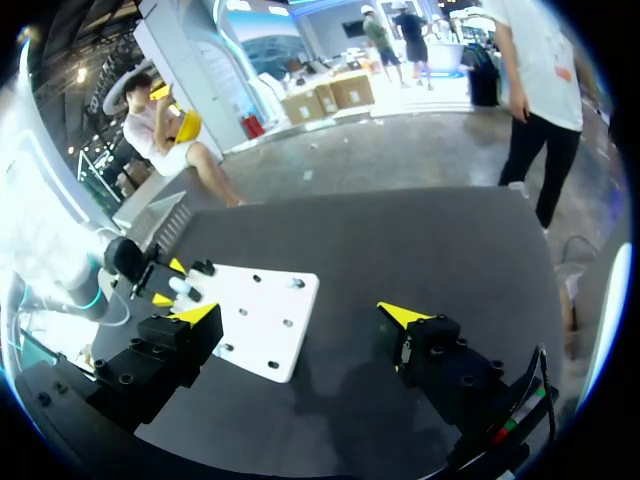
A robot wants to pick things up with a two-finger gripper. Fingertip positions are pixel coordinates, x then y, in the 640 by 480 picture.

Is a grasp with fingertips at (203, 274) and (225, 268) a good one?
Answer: No

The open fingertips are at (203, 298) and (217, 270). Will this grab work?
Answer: No

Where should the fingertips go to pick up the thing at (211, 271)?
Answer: [[194, 272], [220, 269]]

